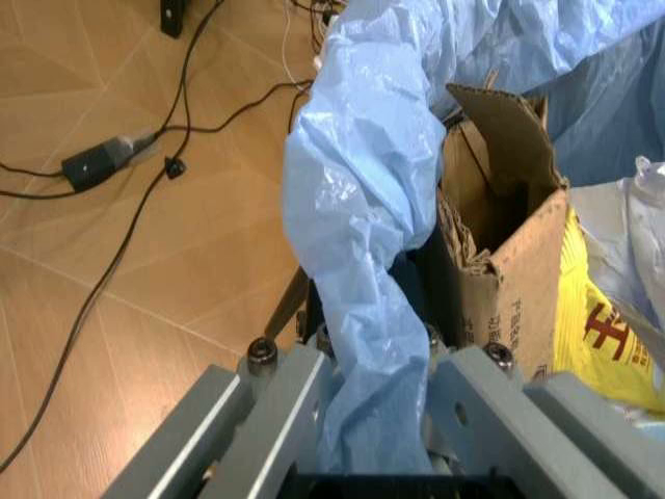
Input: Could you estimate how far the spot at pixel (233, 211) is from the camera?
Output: 34.8 inches
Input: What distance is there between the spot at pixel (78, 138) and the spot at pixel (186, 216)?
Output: 11.3 inches
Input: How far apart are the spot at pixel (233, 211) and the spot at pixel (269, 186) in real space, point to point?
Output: 4.8 inches
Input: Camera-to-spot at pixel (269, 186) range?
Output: 37.4 inches
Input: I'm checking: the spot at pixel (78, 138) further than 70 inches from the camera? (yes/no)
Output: No
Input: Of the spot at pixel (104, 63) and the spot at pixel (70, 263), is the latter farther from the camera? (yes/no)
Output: No
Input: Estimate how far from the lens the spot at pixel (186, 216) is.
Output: 32.6 inches
